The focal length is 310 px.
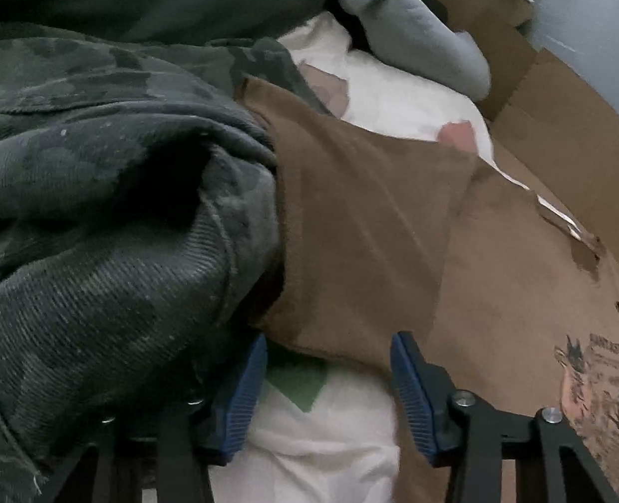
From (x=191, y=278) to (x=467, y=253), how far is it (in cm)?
26.2

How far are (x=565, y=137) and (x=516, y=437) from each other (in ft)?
1.923

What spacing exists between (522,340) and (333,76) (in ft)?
1.055

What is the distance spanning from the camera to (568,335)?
0.246 meters

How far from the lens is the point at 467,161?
0.268 m

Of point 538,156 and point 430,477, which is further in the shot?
point 538,156

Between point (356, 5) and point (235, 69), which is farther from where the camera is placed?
point (356, 5)

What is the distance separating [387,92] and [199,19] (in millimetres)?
202

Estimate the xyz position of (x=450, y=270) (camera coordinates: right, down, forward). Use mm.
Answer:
(120, 16, 243)

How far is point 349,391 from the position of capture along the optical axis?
0.546 feet

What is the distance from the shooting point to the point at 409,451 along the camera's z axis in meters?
0.158

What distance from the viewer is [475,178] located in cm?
29.0

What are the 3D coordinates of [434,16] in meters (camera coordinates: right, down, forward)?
(0.137, -0.273, 0.256)

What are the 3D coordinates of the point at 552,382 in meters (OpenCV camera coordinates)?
(0.236, 0.127, 0.210)

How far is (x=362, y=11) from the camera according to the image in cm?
26.8

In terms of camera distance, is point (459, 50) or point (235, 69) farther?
point (459, 50)

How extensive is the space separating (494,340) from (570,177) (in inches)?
17.14

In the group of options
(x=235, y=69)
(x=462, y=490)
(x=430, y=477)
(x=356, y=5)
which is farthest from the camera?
(x=356, y=5)

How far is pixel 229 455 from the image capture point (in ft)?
0.199

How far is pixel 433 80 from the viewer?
30.8 centimetres

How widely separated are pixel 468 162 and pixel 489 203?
0.064m

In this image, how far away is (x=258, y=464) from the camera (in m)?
0.134

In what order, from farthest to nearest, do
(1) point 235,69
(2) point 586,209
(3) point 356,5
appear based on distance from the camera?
(2) point 586,209 → (3) point 356,5 → (1) point 235,69
